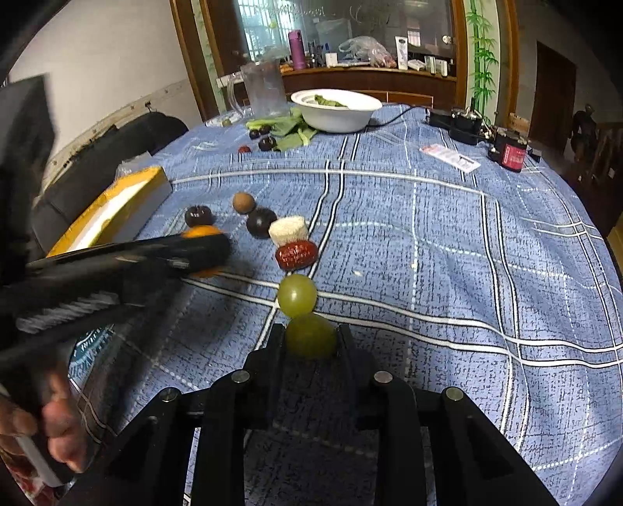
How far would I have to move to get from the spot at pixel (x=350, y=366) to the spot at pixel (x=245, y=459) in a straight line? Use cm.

Best guess: 8.0cm.

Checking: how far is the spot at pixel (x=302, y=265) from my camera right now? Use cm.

Roughly 16.8cm from the viewpoint.

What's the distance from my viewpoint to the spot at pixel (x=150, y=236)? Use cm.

23.4cm, roughly.

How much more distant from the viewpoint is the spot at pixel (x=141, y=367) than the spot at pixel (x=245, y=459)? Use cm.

It's 4.0cm deeper.

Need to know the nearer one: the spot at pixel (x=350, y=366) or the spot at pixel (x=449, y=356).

The spot at pixel (x=350, y=366), I think.

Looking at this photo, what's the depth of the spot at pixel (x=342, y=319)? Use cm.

I'd estimate 14.3cm.

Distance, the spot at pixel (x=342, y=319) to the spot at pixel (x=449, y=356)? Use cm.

That's roughly 7.0cm.

